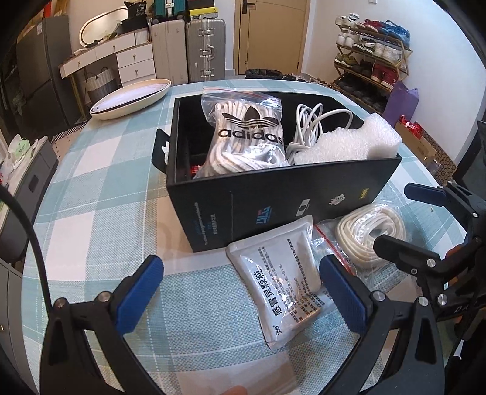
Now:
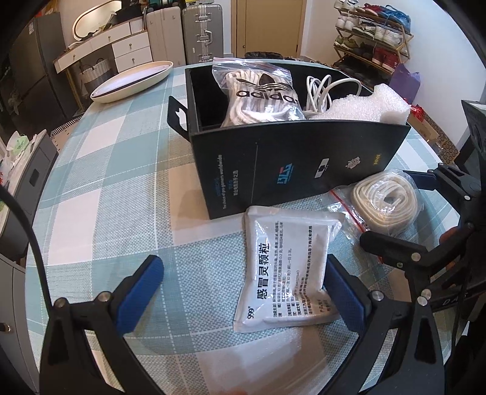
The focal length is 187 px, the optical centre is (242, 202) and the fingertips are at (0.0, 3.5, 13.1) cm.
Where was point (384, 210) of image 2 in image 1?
[368, 245]
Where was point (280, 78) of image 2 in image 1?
[268, 110]
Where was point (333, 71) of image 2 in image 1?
[325, 97]
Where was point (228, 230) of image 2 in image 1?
[210, 263]
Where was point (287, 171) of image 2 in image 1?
[265, 213]
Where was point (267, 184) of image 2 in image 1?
[247, 224]
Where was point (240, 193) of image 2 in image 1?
[220, 232]
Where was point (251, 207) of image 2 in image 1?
[231, 243]
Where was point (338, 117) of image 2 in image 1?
[323, 155]
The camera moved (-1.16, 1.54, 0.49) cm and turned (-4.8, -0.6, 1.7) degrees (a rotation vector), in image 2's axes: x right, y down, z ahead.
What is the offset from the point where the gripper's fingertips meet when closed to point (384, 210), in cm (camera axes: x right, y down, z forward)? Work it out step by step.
Same point in image 1: (368, 245)
Lens distortion: too large to triangulate
Estimated depth ~ 12.1 cm
Right of the camera ~ 11.7 cm
Down from the camera ~ 0.7 cm
From the fingertips = (right, down, depth) - fingertips = (11.7, 0.7, 12.1) - (0.0, 3.5, 13.1) = (11.7, -2.8, -1.0) cm
Between the fingers? no
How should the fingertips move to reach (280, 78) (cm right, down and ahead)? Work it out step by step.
Same point in image 1: (268, 110)
Lens distortion: too large to triangulate
Estimated depth ~ 12.6 cm
Right of the camera ~ 3.1 cm
Down from the camera ~ -10.1 cm
From the fingertips = (right, down, depth) - fingertips = (3.1, -10.1, 12.6) - (0.0, 3.5, 13.1) = (3.1, -13.6, -0.5) cm
Between the fingers? no
